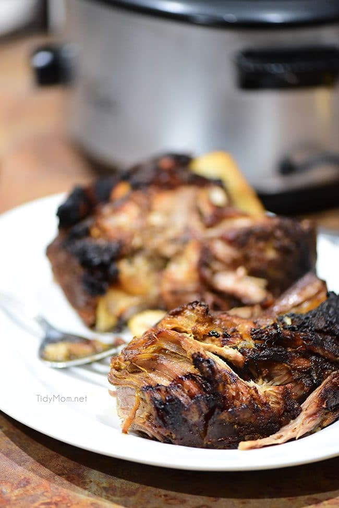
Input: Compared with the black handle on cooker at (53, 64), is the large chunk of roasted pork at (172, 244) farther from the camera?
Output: no
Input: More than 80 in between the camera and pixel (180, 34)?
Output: no
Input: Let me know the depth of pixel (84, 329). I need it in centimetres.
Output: approx. 69.1 cm
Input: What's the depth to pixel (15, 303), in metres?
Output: approx. 0.689 m
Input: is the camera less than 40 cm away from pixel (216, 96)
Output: no
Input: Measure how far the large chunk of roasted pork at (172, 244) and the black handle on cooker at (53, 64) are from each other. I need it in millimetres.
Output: approx. 276 mm
